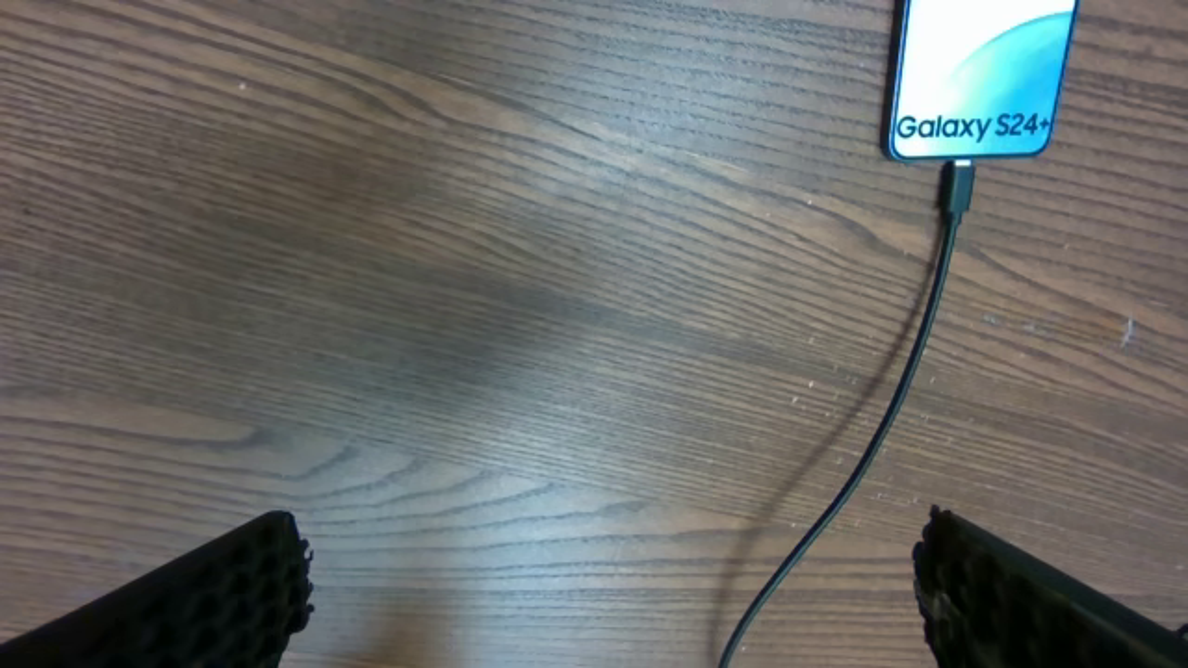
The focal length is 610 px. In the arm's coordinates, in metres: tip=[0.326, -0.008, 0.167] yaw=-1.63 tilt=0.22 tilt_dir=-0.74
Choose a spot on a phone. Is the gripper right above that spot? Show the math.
Phone: pixel (979, 47)
Spot straight below the gripper: (537, 298)
Gap right in the picture ≈ 0.181 m
Gap up in the picture ≈ 0.105 m
Picture right, in the arm's axes = (cos(yaw), sin(yaw)) = (cos(-1.63), sin(-1.63)) = (-0.059, -0.998)
Picture up, in the arm's axes = (-sin(yaw), cos(yaw)) = (0.998, -0.059)
Move = gap right × picture right + gap up × picture up = 0.181 × (-0.059, -0.998) + 0.105 × (0.998, -0.059) = (0.094, -0.187) m
Target = tip + move = (0.326, -0.008) + (0.094, -0.187) = (0.420, -0.195) m
Length of the move = √(0.094² + (-0.187)²) = 0.209 m
Lined up (within 0.02 m)? 0.209 ≥ 0.02, so no
